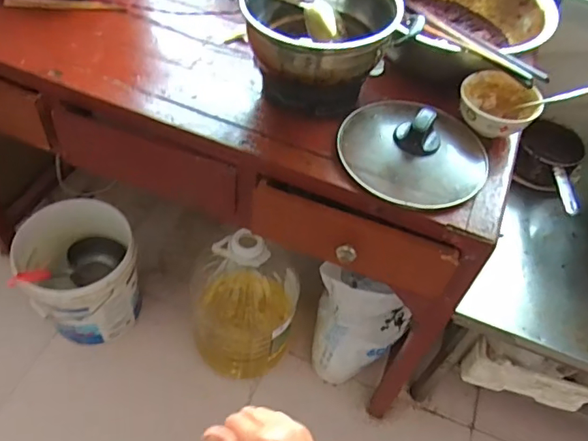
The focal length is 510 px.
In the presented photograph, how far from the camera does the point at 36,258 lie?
1.29 metres

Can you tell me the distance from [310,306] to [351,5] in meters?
0.84

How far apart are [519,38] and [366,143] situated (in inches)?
17.10

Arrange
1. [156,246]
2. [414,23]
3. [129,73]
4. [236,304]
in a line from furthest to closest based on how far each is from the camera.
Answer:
[156,246] → [236,304] → [129,73] → [414,23]

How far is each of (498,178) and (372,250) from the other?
0.24 m

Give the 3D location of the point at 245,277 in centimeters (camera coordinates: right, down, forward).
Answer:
(-10.9, 12.9, 113.6)

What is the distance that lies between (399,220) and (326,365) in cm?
72.6

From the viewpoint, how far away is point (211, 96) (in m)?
0.91

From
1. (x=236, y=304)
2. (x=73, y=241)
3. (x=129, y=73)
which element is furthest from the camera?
(x=73, y=241)

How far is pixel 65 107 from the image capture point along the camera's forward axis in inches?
36.13

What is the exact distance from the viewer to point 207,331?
1340 mm

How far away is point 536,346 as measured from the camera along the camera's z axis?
1.41 metres

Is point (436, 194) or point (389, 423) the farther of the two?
point (389, 423)

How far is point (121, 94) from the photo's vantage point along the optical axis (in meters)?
0.87

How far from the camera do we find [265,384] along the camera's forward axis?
144.2 cm

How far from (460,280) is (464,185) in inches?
6.02

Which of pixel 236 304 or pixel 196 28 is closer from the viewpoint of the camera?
pixel 196 28

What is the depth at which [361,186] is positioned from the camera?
0.80 meters

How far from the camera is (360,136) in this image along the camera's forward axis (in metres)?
0.86

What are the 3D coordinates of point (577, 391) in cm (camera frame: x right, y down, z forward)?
(76.2, 46.2, 138.3)

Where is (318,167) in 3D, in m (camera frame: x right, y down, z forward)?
(0.039, -0.085, 0.820)

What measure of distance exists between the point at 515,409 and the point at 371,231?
94.6cm

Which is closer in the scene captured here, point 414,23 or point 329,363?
point 414,23
